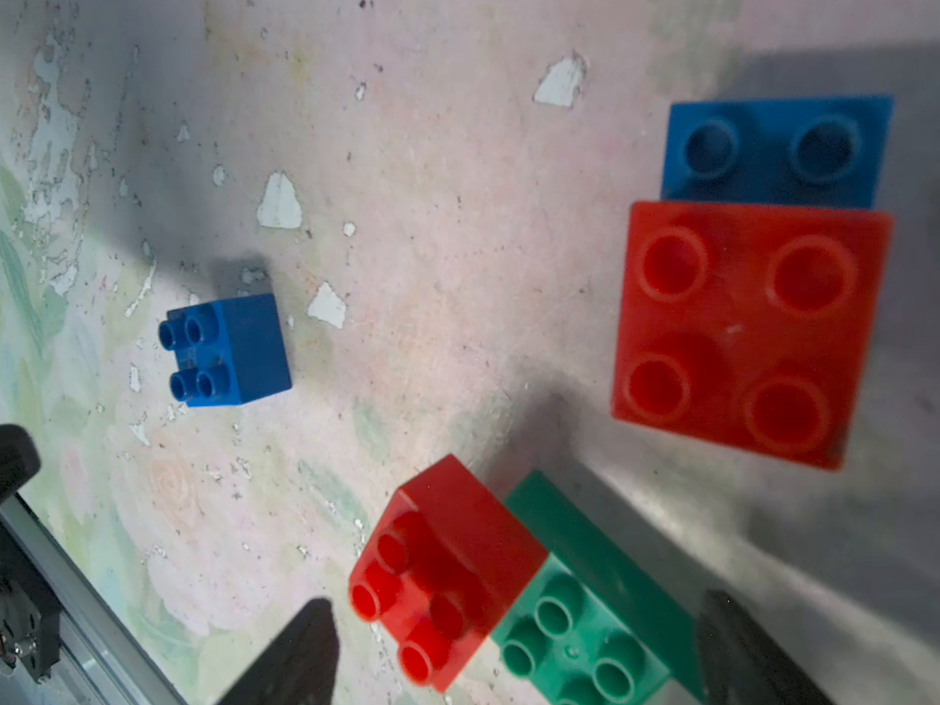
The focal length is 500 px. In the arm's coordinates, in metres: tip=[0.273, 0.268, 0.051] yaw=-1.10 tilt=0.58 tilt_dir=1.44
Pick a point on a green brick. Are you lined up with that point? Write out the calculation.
Green brick: at (564, 639)
Going straight down, the gripper lands at: (528, 578)
Offset right in the image ≈ 0.004 m
Offset up in the image ≈ -0.019 m
Image right, in the arm's axes = (cos(yaw), sin(yaw)) = (cos(-1.10), sin(-1.10)) = (0.454, -0.891)
Image up, in the arm's axes = (-sin(yaw), cos(yaw)) = (0.891, 0.454)
Move = offset right * image right + offset up * image up = 0.004 * (0.454, -0.891) + (-0.019) * (0.891, 0.454) = (-0.015, -0.012) m
Goal = tip + move = (0.273, 0.268) + (-0.015, -0.012) = (0.258, 0.256) m
Length of the move = sqrt((-0.015)^2 + (-0.012)^2) = 0.019 m
Lined up (within 0.02 m)? 0.019 < 0.02, so yes
